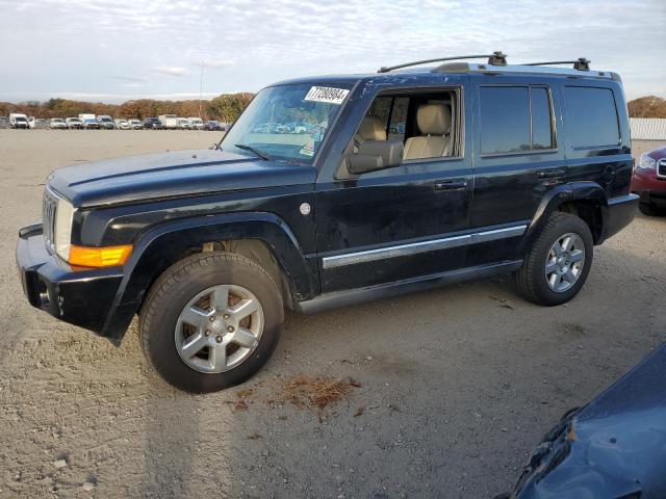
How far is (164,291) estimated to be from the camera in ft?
10.4

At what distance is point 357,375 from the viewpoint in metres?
3.69

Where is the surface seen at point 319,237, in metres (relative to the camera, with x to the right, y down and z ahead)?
(-0.09, -0.08, 3.61)

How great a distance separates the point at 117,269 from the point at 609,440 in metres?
2.50

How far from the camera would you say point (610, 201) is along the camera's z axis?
16.9 feet

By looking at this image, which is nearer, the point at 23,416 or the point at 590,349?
the point at 23,416

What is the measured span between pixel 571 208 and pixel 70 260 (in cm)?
422

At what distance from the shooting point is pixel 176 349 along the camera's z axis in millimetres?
3258

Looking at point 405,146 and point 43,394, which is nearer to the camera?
point 43,394

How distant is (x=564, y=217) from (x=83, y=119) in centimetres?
7324

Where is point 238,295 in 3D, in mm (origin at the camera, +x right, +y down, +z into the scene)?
(-588, 289, 3432)

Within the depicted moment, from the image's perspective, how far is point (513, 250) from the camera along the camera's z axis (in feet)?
15.1

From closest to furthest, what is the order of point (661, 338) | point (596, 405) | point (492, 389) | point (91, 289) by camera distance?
point (596, 405), point (91, 289), point (492, 389), point (661, 338)

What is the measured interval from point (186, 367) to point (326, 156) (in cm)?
159

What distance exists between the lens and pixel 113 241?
3008 millimetres

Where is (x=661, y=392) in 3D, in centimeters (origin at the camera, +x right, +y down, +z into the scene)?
(101, 44, 168)

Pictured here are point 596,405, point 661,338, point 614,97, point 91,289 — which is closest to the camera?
point 596,405

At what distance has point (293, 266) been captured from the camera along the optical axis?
11.6 feet

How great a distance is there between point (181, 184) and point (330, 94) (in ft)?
4.45

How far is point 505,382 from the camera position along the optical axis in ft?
11.9

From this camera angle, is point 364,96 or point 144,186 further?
point 364,96

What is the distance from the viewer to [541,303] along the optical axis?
4.94m

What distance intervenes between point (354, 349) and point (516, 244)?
167cm
